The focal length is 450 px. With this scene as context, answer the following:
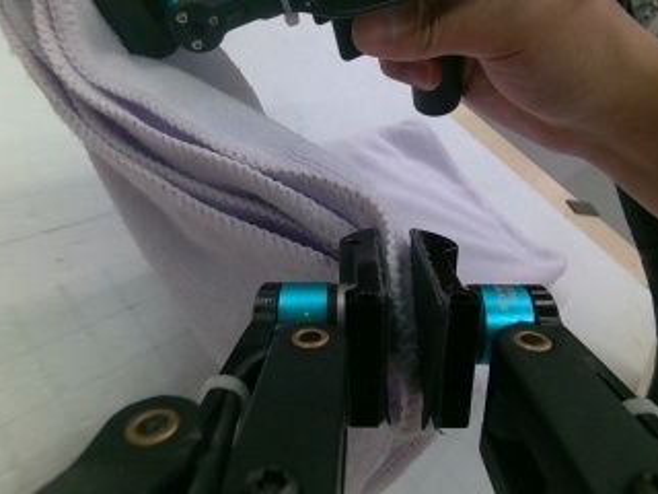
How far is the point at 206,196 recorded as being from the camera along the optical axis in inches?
4.37

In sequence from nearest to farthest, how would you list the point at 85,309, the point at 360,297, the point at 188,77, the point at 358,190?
the point at 360,297, the point at 358,190, the point at 188,77, the point at 85,309

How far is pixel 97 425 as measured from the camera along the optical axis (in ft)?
0.571

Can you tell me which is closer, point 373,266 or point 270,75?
point 373,266

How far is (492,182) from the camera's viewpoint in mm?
426

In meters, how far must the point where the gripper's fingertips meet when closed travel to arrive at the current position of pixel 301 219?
0.028

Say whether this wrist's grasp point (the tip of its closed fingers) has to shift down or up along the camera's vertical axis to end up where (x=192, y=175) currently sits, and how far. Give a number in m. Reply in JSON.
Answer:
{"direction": "up", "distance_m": 0.025}

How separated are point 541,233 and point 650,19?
342.6cm

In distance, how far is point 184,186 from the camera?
11.1cm

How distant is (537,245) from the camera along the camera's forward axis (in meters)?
0.365

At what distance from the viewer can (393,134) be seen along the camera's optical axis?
37.0cm

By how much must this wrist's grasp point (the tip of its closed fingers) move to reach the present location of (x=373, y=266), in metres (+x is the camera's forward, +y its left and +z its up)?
(-0.029, 0.007, 0.004)

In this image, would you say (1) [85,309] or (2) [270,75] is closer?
(1) [85,309]

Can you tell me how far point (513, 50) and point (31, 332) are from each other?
0.218 meters

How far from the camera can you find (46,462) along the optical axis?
0.528ft

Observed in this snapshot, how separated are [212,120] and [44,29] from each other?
4.6 cm

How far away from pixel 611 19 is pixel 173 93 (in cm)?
15.4

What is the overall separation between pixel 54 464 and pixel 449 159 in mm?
331

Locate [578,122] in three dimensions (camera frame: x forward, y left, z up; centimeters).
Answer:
(18.0, -10.5, 5.2)

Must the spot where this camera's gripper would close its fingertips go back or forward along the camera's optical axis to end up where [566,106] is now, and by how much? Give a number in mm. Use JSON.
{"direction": "forward", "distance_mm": 59}

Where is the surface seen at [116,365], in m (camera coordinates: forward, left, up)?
(0.191, 0.089, -0.050)

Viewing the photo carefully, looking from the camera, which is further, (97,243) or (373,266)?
(97,243)

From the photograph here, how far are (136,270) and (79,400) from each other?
66 millimetres

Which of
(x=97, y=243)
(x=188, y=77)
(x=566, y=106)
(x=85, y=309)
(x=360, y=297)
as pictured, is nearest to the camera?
(x=360, y=297)

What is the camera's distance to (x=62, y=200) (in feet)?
0.768

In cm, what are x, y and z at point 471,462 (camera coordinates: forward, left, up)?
(22.0, -7.2, -10.8)

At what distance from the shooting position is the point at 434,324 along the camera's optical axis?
0.081m
